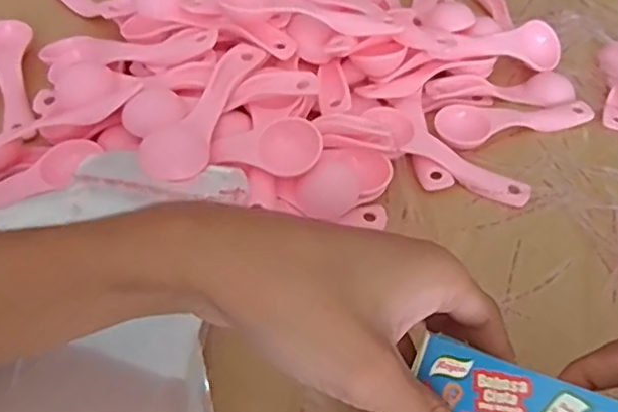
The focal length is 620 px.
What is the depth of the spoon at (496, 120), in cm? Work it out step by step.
Opposite edges: (433, 123), (593, 118)
Real span parallel to the image plane ≈ 10.4 cm
Apparent span = √((593 - 433)² + (123 - 118)²) = 160 px
Distance from the camera = focal length × real span / apparent span = 620 × 10.4 / 160 = 40.3 cm
